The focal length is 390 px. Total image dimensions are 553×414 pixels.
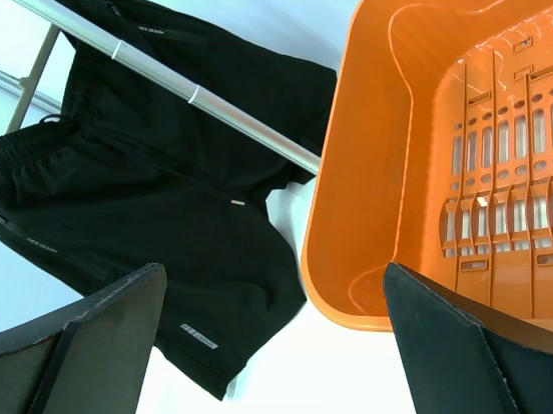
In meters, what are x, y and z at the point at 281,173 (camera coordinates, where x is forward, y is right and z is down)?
(0.643, 0.007, -0.054)

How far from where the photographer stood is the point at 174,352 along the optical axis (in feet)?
1.791

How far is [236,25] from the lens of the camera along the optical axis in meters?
0.715

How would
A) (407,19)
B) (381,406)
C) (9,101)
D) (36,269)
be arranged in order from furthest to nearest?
1. (9,101)
2. (36,269)
3. (407,19)
4. (381,406)

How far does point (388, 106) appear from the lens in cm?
42.5

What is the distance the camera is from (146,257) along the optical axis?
19.53 inches

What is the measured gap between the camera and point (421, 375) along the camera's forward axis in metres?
0.112

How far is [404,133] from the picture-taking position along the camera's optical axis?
0.434 meters

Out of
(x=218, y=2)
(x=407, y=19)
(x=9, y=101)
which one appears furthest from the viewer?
(x=9, y=101)

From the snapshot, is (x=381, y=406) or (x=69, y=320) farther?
(x=381, y=406)

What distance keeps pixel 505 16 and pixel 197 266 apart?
46.3cm

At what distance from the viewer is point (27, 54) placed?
0.789m

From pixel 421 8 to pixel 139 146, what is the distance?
1.206 ft

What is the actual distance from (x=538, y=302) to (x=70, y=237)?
18.64 inches

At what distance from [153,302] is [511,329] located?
108 mm

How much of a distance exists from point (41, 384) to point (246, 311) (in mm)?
485

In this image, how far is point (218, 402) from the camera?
594 millimetres

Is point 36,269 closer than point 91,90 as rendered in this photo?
No

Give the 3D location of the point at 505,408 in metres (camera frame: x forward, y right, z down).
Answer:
(0.071, 0.042, 0.037)

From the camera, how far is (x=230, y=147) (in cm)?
57.2

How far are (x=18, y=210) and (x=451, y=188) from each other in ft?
1.531

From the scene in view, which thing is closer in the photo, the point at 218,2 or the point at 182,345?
the point at 182,345

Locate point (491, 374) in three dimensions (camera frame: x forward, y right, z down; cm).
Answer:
(7.5, 4.2, 3.3)
